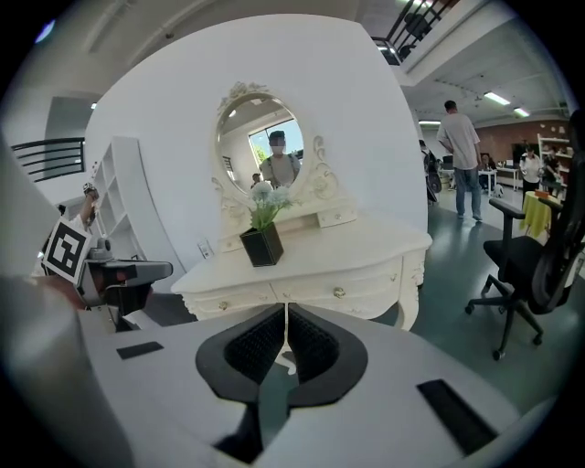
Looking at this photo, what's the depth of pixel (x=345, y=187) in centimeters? 65.0 centimetres
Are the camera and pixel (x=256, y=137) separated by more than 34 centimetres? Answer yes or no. yes
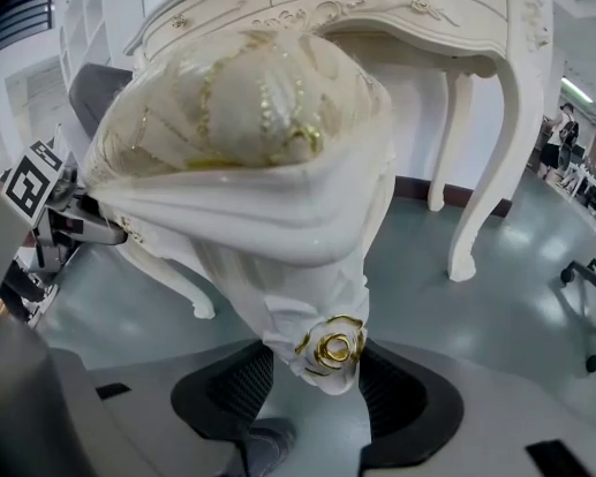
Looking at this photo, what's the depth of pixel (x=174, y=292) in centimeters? 52.4 centimetres
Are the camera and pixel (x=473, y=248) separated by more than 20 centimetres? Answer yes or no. yes
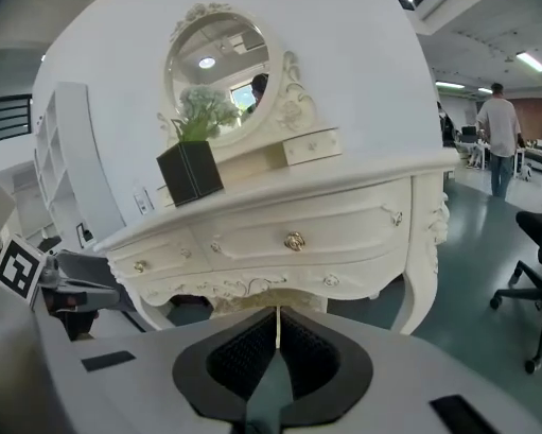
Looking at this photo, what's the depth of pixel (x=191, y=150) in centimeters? 30.2 centimetres
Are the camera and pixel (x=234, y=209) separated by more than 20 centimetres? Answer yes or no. yes
